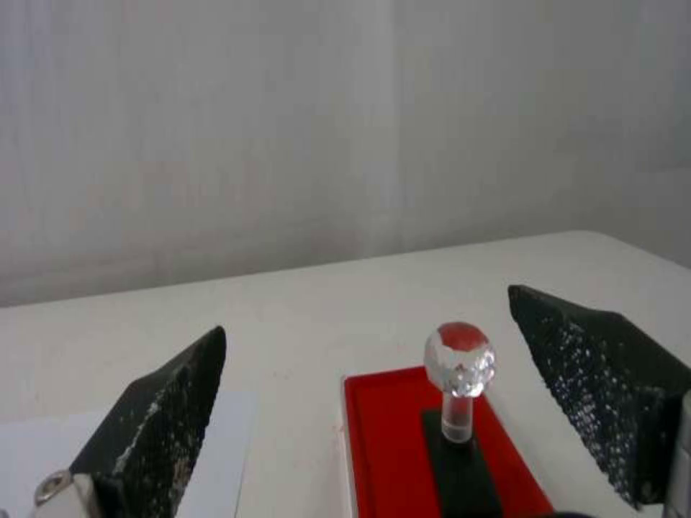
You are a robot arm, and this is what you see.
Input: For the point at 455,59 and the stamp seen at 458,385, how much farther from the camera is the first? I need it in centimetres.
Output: About 28.6 centimetres
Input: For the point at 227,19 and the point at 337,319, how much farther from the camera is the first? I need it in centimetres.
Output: About 6.1 centimetres
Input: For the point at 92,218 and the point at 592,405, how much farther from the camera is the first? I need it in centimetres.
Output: About 35.7 centimetres
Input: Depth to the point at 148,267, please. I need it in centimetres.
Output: About 46.4 centimetres
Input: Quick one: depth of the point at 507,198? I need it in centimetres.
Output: About 49.2 centimetres
